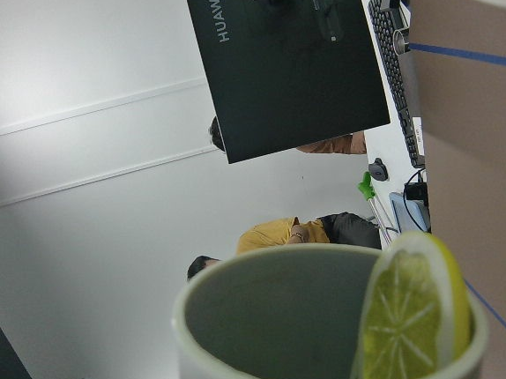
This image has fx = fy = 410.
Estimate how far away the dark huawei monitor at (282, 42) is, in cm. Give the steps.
True size ≈ 31.4 cm
Edge pixels: (203, 63), (366, 22)
Size in the image = sqrt((366 - 203)^2 + (63 - 22)^2) = 168 px
Depth = focal length * true size / size in the image = 410 * 31.4 / 168 = 76.6 cm
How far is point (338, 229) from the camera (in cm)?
200.7
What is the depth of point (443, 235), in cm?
75.4
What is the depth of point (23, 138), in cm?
245.6
